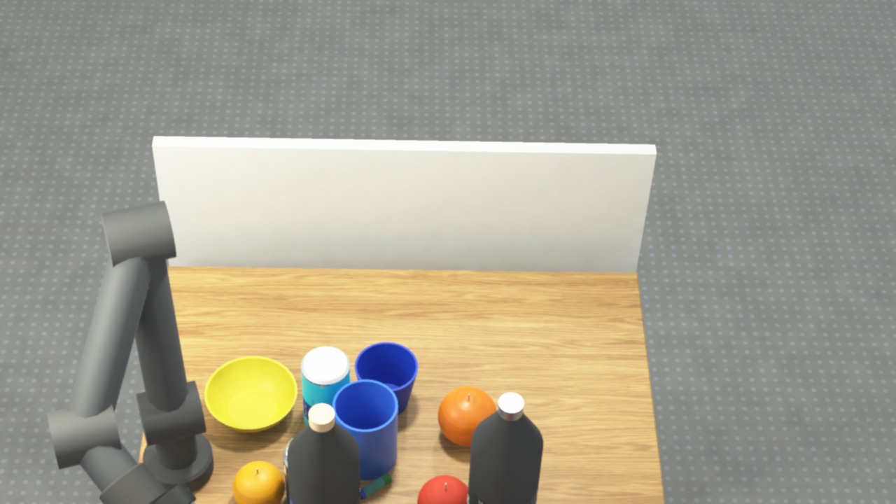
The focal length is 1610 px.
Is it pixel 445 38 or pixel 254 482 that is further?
pixel 445 38

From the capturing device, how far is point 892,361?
11.701 feet

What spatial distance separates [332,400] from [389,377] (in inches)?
5.44

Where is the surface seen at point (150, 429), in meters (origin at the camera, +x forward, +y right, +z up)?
(2.075, -0.382, -0.228)

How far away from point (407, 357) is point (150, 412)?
383mm

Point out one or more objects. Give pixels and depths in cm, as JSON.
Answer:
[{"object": "mug", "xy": [368, 414], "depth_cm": 223.1}, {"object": "bottle", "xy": [323, 462], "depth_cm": 190.8}]

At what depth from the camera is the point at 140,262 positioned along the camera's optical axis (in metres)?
1.94

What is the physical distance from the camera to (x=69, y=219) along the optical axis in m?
3.79

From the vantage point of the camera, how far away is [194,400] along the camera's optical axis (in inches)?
82.27

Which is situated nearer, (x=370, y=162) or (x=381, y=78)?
(x=370, y=162)

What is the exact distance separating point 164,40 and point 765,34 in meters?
1.60

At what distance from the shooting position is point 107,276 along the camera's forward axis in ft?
6.39

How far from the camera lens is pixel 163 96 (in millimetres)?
4089

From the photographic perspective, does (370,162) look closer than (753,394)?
Yes

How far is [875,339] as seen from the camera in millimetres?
3608

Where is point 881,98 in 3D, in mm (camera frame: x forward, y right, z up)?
(4169, 1120, 397)

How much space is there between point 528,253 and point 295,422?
49.3cm

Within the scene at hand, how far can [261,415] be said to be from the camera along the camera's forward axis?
2267mm
